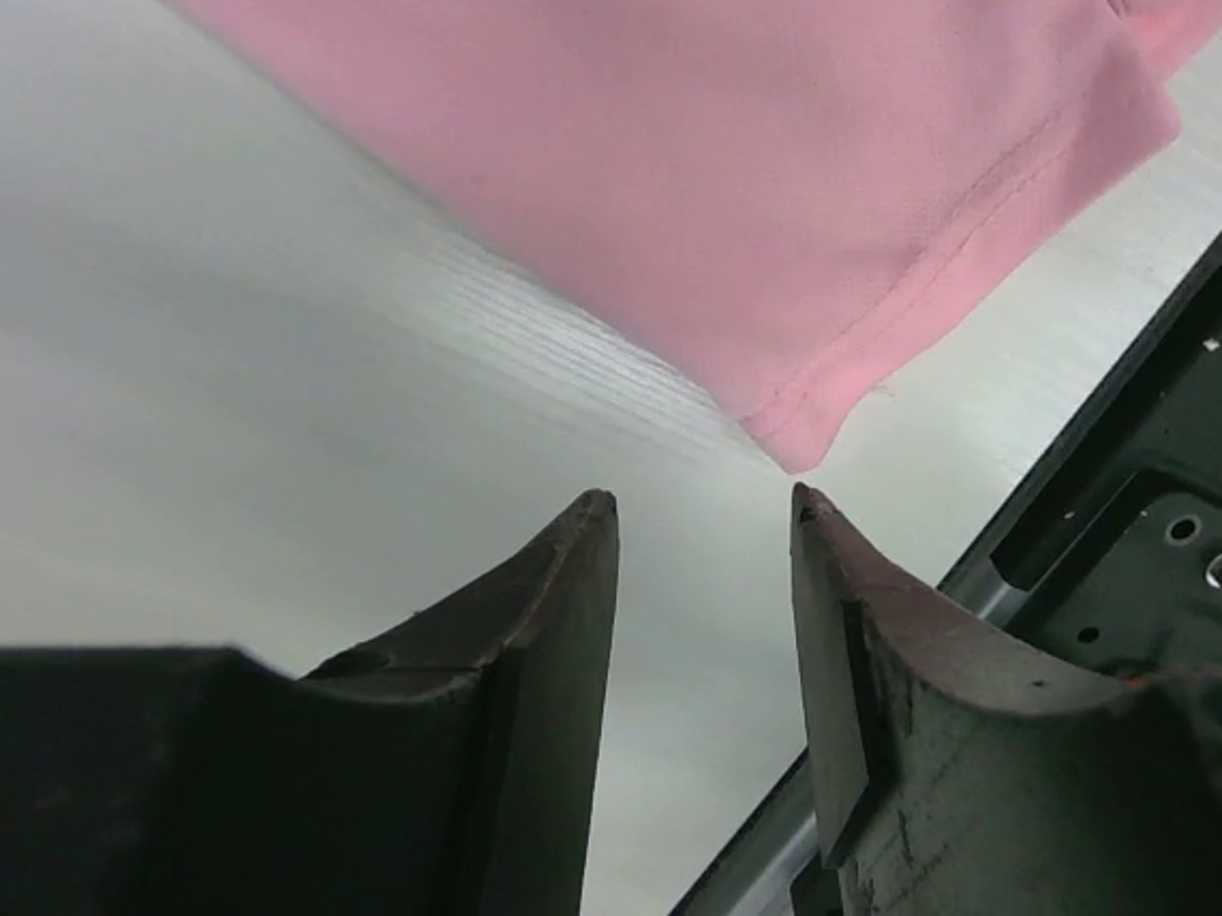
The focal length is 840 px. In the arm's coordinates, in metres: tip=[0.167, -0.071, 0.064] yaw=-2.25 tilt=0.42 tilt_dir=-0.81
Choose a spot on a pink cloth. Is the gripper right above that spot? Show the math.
Pink cloth: pixel (773, 123)
Where the gripper would land: (689, 380)
Offset right in the picture ≈ 0.018 m
Offset up in the picture ≈ 0.058 m
Picture right, in the arm's axes = (cos(yaw), sin(yaw)) = (cos(-2.25), sin(-2.25)) = (-0.628, -0.778)
Picture up, in the arm's axes = (-sin(yaw), cos(yaw)) = (0.778, -0.628)
Move = offset right * picture right + offset up * picture up = 0.018 * (-0.628, -0.778) + 0.058 * (0.778, -0.628) = (0.034, -0.050) m
Target = tip + move = (0.167, -0.071) + (0.034, -0.050) = (0.201, -0.121) m
Length of the move = sqrt(0.034^2 + (-0.050)^2) = 0.060 m
Lined up (within 0.02 m)? 0.060 >= 0.02, so no
